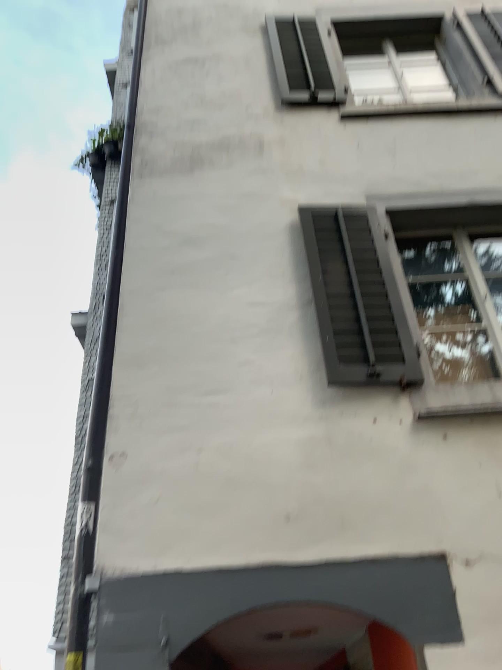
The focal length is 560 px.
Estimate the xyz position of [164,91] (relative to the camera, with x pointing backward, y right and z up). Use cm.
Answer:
(-469, -73, 203)

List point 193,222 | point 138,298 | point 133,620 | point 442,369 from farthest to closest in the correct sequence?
point 193,222 → point 138,298 → point 442,369 → point 133,620

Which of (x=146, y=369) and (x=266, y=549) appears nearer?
(x=266, y=549)

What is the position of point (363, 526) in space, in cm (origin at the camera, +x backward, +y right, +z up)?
(-273, 54, -94)

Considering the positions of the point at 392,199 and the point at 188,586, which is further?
the point at 392,199

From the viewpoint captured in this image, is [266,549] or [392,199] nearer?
[266,549]

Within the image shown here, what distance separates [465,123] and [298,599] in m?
3.72

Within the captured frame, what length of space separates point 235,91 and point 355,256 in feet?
6.71

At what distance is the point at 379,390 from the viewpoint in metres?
3.10

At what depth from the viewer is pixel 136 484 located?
2.88m

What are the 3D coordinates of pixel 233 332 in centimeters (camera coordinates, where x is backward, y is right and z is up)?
(-336, -12, 1)

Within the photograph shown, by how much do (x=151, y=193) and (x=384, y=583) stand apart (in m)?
2.91

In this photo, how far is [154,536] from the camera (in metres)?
2.73

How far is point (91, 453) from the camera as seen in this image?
3.04 metres

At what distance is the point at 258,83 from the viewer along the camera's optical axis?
15.5 feet

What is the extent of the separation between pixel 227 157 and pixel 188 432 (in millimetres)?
2193

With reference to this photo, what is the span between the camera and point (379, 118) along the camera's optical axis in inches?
175

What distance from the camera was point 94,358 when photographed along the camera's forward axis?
11.3 feet

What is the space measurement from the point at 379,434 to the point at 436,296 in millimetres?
2178

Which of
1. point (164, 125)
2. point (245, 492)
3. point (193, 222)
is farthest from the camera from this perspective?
point (164, 125)

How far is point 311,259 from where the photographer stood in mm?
3613

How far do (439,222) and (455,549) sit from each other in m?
2.31

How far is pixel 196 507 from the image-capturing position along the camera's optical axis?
9.18ft
